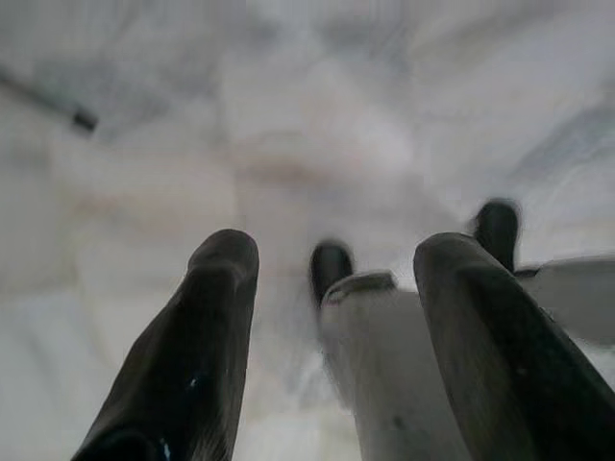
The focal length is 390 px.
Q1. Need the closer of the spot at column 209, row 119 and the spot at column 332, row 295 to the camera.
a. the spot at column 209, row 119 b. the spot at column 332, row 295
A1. b. the spot at column 332, row 295

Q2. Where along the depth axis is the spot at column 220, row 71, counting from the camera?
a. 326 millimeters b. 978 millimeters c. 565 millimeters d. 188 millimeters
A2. c. 565 millimeters

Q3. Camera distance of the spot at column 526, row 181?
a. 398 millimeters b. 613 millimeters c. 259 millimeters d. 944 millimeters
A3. b. 613 millimeters

